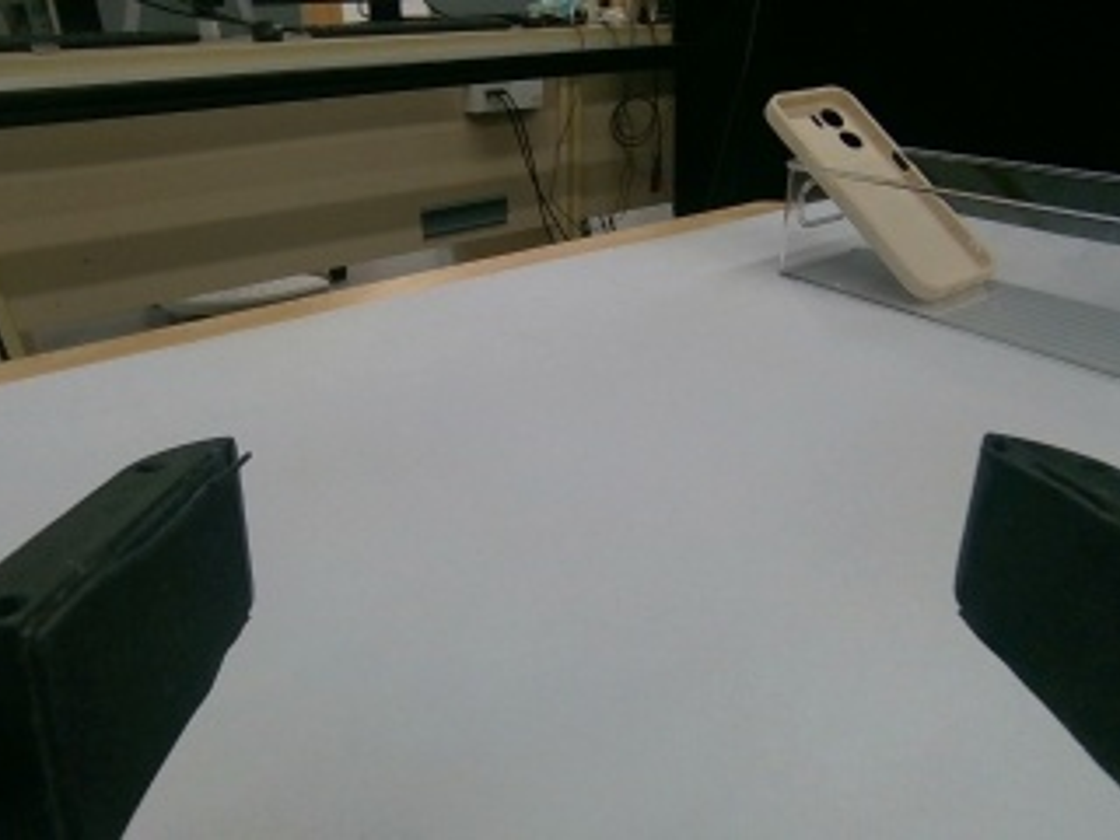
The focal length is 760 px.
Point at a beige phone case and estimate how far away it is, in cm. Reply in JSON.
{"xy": [880, 190], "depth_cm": 48.1}
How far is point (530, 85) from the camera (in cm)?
158.0
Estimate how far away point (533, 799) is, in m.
0.178
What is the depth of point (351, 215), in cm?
153.1
